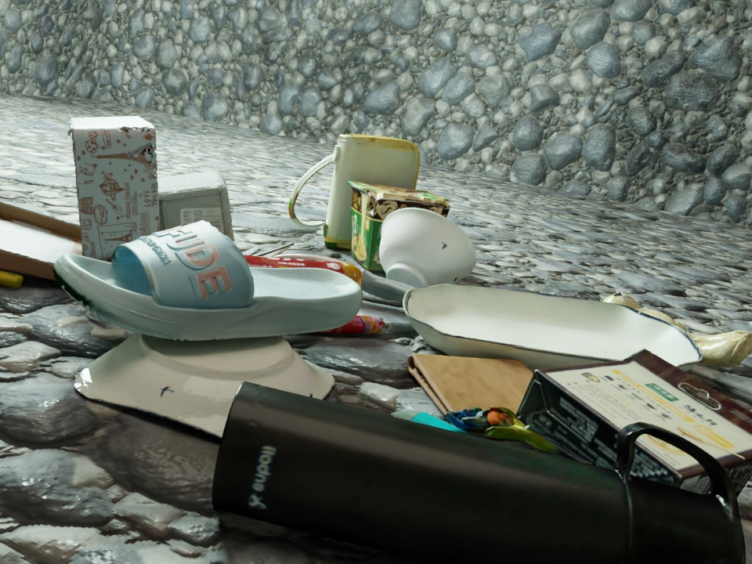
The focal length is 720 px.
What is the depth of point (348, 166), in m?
0.991
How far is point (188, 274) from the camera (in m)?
0.509
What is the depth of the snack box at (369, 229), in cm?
95.0
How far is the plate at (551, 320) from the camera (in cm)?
68.7
